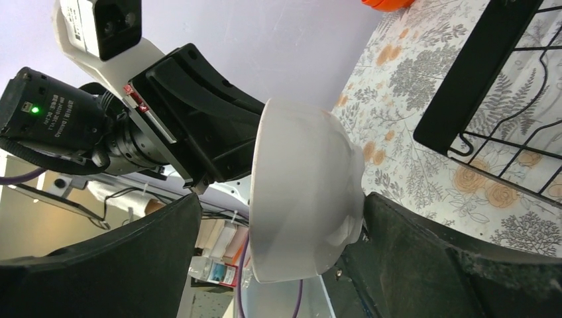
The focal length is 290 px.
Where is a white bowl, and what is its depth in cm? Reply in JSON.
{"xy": [307, 197], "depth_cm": 12.3}
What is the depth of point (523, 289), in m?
0.050
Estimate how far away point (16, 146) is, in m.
0.201
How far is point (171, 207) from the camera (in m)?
0.115
